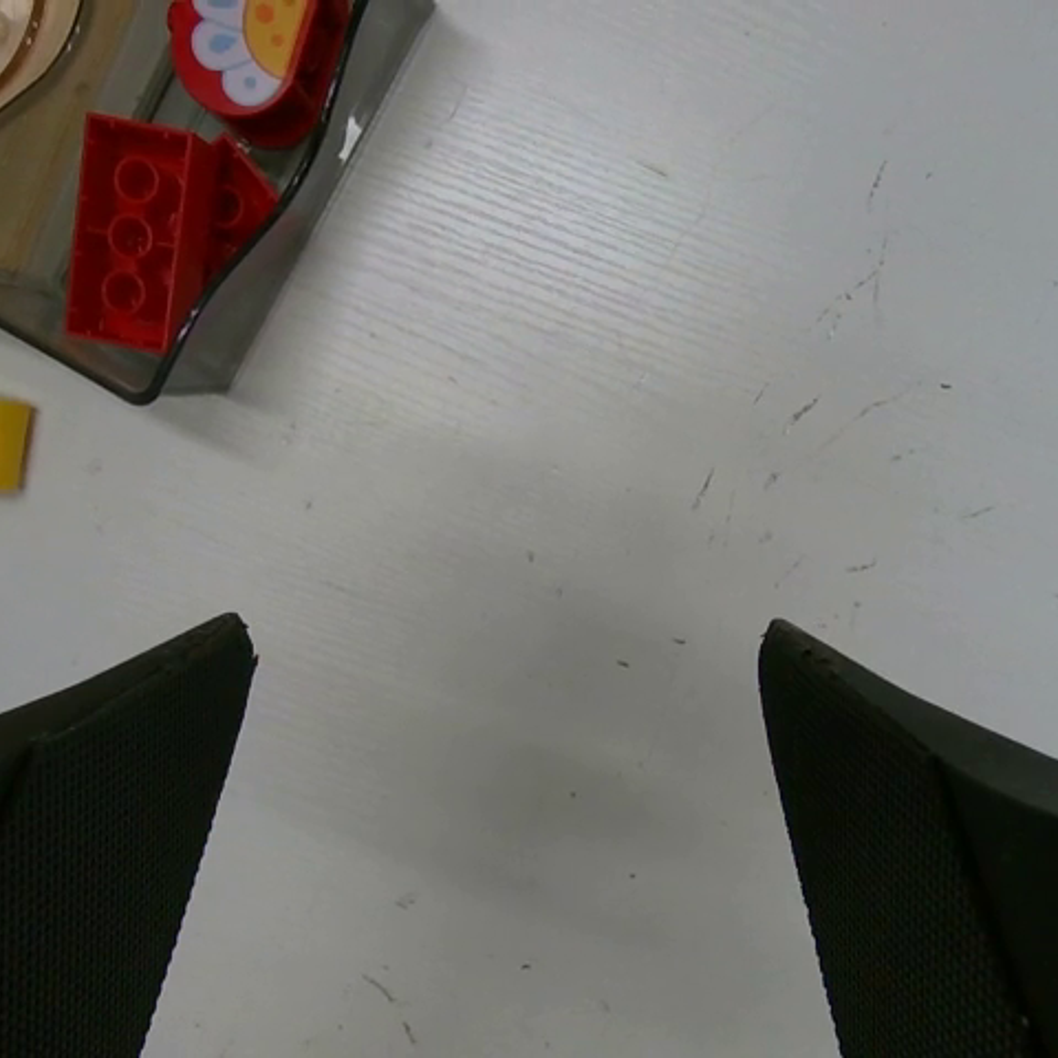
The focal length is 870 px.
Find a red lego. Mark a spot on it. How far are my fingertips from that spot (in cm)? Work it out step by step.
Where the fingertips would meet: pixel (501, 638), depth ~ 14.9 cm
Red lego: pixel (148, 175), depth ~ 24.9 cm
Ahead = object depth - fingertip depth = 24.9 - 14.9 = 10.0 cm
Right of the fingertips ~ -10.7 cm
Down from the fingertips ~ -12.3 cm
Distance = sqrt(ahead**2 + right**2 + down**2) = sqrt(10.0**2 + (-10.7)**2 + (-12.3)**2) = 19.1 cm
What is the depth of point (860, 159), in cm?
29.1
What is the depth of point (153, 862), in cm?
11.2
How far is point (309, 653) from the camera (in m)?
0.317
